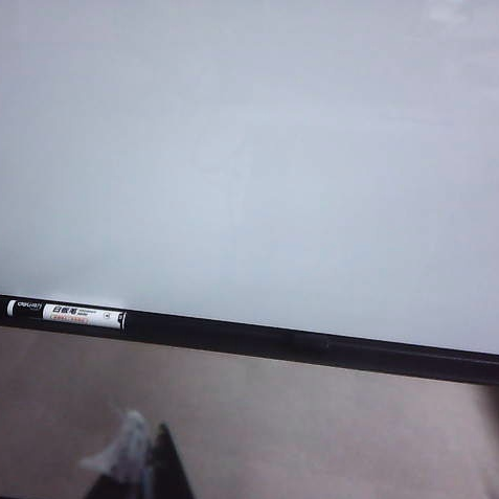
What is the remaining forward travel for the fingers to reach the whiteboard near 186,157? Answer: approx. 29.4 cm
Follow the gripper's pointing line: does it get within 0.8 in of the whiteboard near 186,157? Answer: no
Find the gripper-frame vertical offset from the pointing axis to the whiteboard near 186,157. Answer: 3.5 cm down
